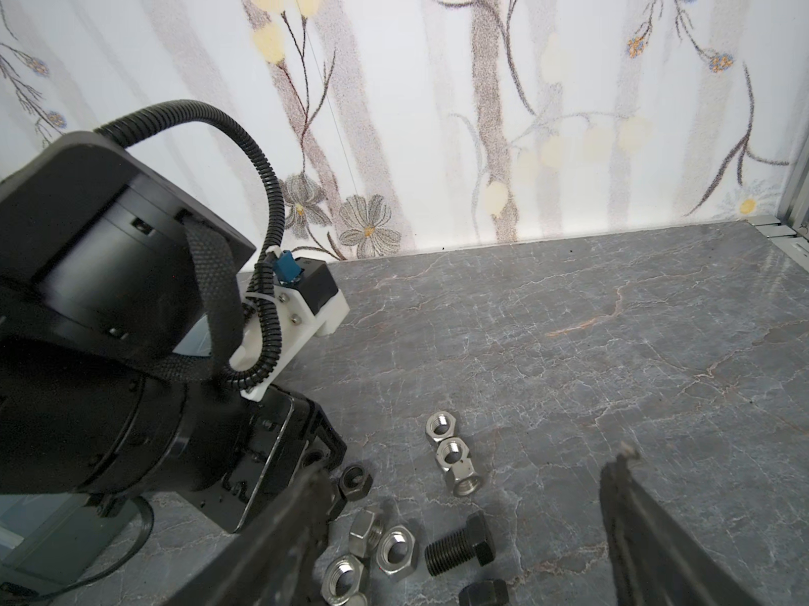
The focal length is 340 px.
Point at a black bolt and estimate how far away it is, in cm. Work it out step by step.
Pixel: (468, 541)
Opposite edges: (424, 558), (490, 535)
Span in the image = √((490 - 424)² + (558 - 535)²) = 70 px
Actual span ≈ 4.4 cm
Distance = focal length × actual span / span in the image = 340 × 4.4 / 70 = 21.4 cm
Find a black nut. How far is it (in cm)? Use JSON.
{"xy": [357, 481], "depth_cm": 26.3}
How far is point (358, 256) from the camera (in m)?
0.560
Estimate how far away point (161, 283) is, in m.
0.131
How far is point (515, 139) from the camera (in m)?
0.447
